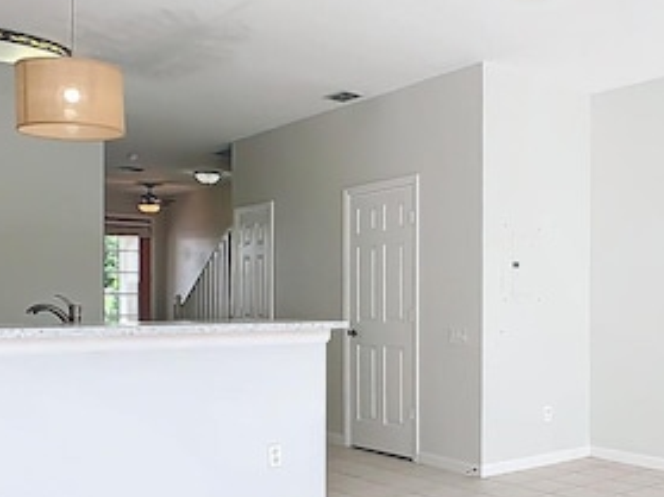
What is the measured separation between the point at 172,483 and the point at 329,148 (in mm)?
3713

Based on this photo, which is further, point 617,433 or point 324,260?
point 324,260

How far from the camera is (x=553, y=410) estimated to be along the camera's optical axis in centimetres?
568

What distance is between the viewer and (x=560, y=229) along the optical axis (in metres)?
5.80

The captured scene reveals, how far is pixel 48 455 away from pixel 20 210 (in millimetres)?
3827

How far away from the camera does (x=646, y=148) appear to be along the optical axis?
5.57 m

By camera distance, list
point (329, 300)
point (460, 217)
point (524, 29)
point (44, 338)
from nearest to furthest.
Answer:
point (44, 338) → point (524, 29) → point (460, 217) → point (329, 300)

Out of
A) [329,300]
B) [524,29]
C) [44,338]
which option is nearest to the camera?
[44,338]

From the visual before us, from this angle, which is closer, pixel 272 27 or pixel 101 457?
pixel 101 457

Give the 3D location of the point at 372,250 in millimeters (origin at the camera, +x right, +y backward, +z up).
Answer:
(359, -6475, -29)

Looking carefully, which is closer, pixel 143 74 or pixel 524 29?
pixel 524 29

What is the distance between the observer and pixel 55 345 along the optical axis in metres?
3.81

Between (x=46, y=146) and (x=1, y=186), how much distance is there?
494mm

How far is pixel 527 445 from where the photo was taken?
5.51m

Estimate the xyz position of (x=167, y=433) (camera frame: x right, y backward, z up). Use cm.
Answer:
(-79, -407, -93)

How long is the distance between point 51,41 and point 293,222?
2.72 m

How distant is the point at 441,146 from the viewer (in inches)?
228

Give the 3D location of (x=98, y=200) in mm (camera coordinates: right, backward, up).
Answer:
(-1986, -7526, 393)

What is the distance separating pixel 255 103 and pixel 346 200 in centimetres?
110

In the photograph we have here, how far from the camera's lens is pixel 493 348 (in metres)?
5.37

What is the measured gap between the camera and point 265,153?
318 inches

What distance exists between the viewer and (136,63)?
235 inches

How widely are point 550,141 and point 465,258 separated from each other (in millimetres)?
1161
